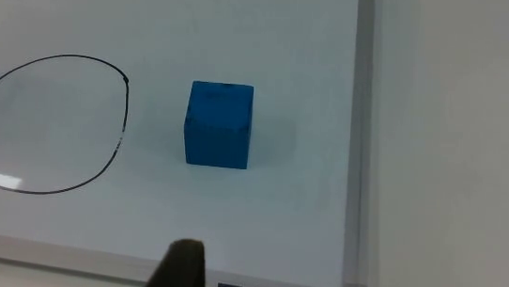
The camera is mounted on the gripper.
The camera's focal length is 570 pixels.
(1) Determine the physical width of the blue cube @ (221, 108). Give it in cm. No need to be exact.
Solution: 5 cm
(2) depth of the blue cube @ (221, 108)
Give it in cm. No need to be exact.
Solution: 44 cm
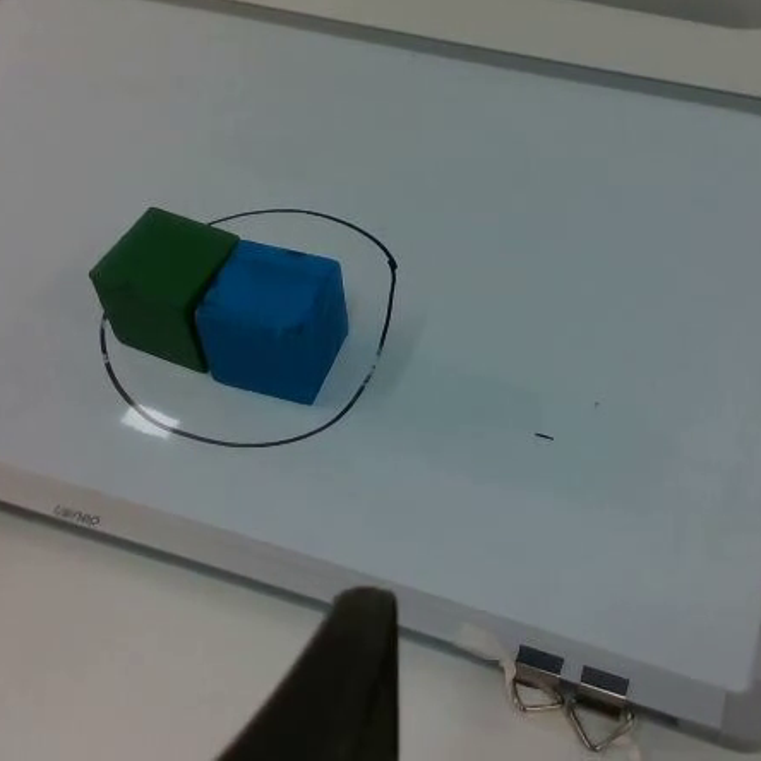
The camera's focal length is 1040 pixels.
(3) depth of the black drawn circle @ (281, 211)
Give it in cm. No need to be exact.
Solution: 58 cm
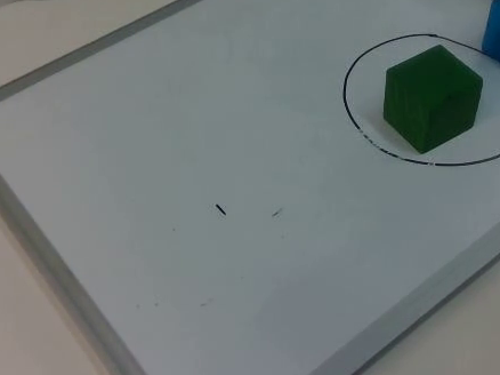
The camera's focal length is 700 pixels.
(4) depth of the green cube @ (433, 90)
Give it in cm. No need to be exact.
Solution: 49 cm
